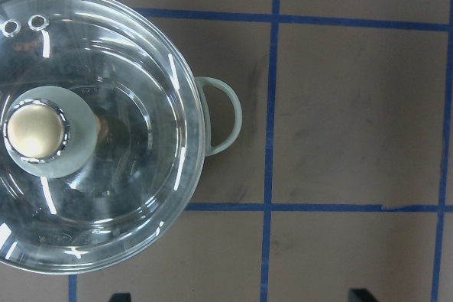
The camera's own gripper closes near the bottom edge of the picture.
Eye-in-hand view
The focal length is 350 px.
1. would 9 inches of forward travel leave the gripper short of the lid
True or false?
False.
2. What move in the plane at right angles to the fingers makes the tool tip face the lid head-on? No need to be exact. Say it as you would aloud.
Four inches to the left, then three inches up.
